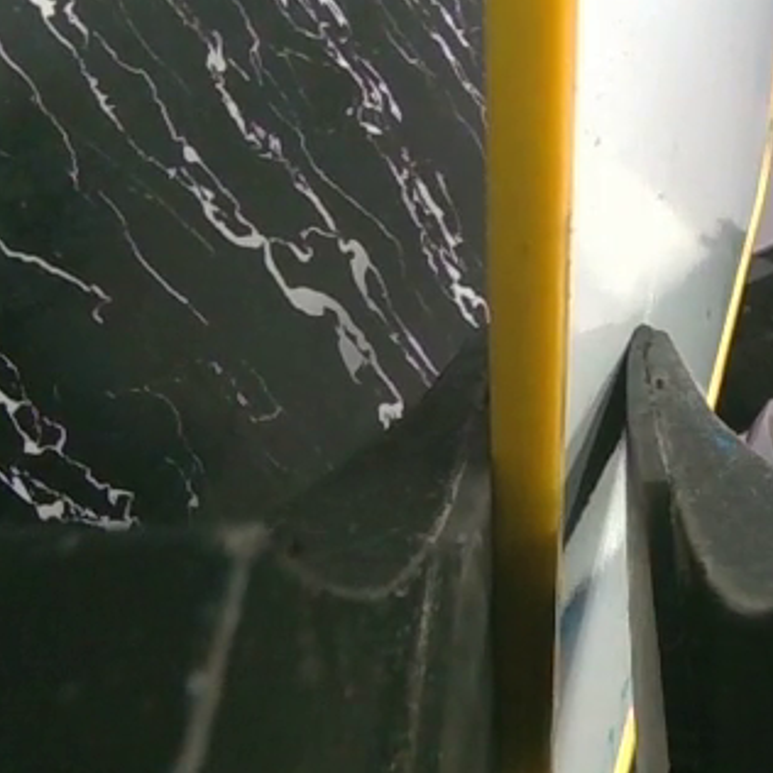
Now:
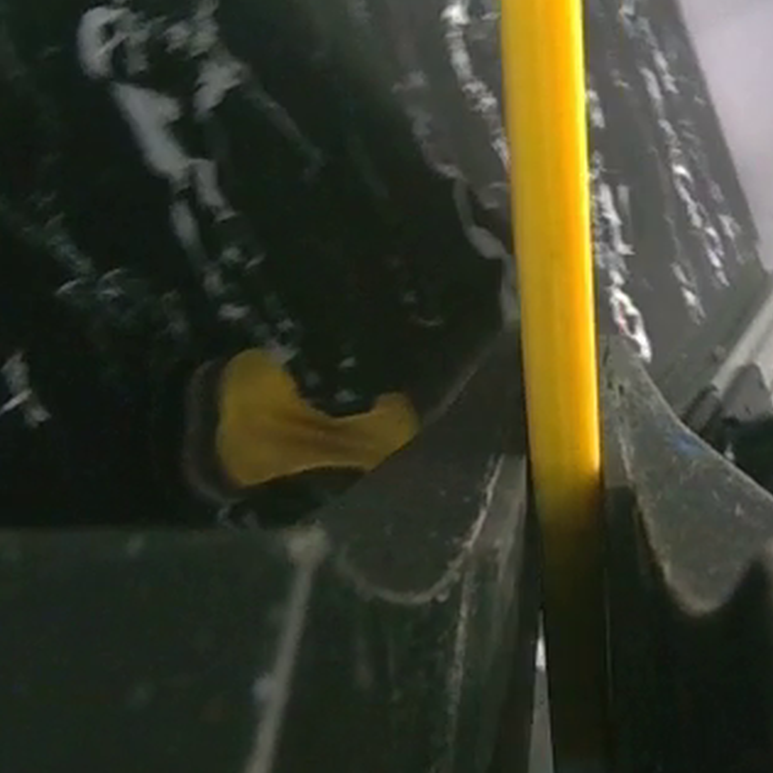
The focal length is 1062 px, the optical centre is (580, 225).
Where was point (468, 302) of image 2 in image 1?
[300, 375]
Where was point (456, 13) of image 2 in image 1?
[214, 60]
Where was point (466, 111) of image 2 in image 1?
[256, 164]
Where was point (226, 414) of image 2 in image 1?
hidden
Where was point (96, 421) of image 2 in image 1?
out of view
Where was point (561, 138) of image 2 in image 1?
moved
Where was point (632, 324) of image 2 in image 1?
[480, 314]
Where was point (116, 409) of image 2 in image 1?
out of view
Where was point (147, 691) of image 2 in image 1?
on the gripper
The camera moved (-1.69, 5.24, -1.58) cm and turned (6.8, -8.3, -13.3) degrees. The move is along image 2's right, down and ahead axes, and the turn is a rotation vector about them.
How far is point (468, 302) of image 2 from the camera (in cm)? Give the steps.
Same point in image 1: (300, 375)
Lens distortion: small
With the camera's turn undone = (300, 375) rotated by (-6.8, 8.3, 13.3) degrees = (413, 448)
Parallax in y = 448 - 302 = 146 px
Pixels from centre = 448 - 225 = 223 px
Depth = (focal length · move down - pixels from centre · move ahead) / parallax = (1062 · 5.24 - 223 · (-1.58)) / 146 = (5564.88 - (-352.34)) / 146 = 5917.22 / 146 = 40.5 cm
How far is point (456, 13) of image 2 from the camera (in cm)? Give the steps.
Same point in image 1: (214, 60)
Lens distortion: small
With the camera's turn undone = (214, 60) rotated by (-6.8, 8.3, 13.3) degrees = (413, 132)
Parallax in y = 132 - 13 = 119 px
Pixels from centre = 132 - 225 = -93 px
Depth = (focal length · move down - pixels from centre · move ahead) / parallax = (1062 · 5.24 - (-93) · (-1.58)) / 119 = (5564.88 - 146.94) / 119 = 5417.94 / 119 = 45.5 cm
